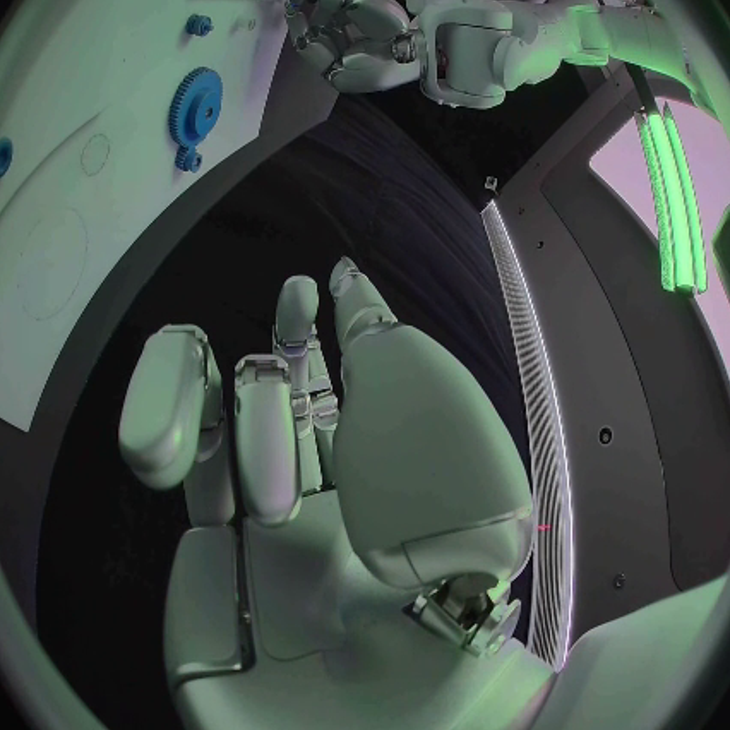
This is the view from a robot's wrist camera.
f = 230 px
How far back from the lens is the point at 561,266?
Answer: 1.39 metres
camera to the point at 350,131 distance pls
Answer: 1.37 metres
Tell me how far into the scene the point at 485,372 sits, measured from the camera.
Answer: 1.25 metres
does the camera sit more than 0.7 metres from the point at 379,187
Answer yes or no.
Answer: yes
